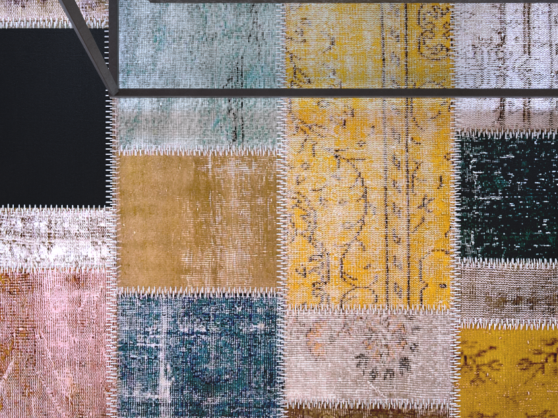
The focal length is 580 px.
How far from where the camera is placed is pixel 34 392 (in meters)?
1.02

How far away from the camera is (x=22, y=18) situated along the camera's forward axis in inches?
40.2

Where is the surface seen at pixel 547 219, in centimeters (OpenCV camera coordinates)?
(47, 2, 102)

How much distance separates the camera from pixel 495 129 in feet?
3.35

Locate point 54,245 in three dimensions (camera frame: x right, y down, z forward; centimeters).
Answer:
(-39, 6, 102)

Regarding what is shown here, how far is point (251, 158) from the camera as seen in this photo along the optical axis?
3.35ft

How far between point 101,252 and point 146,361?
0.21 meters

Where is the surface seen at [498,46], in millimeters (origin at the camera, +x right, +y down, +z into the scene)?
(381, -283, 1020)

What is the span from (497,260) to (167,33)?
0.70 metres

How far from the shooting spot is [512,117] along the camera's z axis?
1019mm

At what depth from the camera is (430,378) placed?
1.02 m

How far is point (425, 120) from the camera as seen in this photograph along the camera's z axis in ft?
3.34

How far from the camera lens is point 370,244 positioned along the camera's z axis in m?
1.02

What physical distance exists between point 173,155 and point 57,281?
0.98 feet

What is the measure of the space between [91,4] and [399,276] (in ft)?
2.35

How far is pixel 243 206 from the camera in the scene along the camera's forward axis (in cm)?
102

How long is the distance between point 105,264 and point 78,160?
19 cm

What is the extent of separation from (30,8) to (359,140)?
2.03 ft
